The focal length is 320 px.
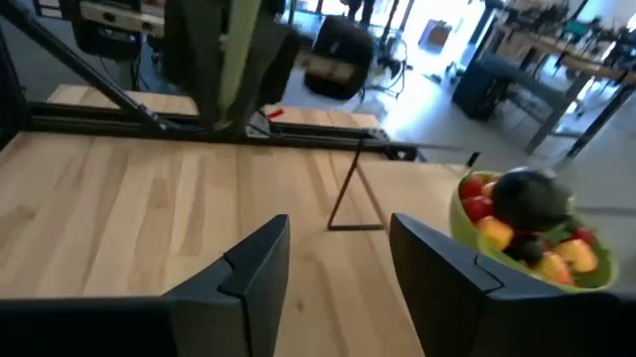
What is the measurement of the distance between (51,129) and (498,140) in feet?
10.972

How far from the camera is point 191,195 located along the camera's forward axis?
534mm

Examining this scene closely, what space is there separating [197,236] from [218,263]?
436 millimetres

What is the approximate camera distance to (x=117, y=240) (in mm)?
439

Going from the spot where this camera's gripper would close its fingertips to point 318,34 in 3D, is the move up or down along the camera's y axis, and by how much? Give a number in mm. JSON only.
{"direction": "up", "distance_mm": 116}

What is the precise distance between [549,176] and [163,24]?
31.2cm

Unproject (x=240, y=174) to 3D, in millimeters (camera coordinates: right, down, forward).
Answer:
(-140, -5, 604)

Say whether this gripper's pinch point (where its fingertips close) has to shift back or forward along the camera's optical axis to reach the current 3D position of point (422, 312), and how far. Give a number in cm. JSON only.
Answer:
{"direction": "back", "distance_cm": 2.1}

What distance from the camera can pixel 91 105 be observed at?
64.1cm

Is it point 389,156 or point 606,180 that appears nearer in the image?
point 389,156

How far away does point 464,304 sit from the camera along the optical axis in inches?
2.68

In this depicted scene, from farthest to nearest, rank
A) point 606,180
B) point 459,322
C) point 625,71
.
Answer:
point 606,180
point 625,71
point 459,322

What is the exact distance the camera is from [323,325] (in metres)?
0.413

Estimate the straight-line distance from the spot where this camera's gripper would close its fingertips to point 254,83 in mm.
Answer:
102

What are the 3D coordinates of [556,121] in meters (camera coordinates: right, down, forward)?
(2.120, -0.490, 2.820)

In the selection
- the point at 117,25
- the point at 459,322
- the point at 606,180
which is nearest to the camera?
the point at 459,322

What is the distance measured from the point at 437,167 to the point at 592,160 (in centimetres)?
376.2

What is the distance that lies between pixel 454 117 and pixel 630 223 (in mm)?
1605

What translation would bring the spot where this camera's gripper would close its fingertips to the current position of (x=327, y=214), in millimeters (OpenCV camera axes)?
(10, 49, 464)

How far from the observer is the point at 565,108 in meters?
2.763

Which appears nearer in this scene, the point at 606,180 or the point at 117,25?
the point at 117,25

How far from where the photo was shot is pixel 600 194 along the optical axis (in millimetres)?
2699

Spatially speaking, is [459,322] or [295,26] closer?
[459,322]

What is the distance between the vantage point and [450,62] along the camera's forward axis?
4.106m

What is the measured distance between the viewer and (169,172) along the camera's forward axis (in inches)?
22.25

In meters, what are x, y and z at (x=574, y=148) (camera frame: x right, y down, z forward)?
(2.552, -0.282, 3.146)

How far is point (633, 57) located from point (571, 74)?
41.8 centimetres
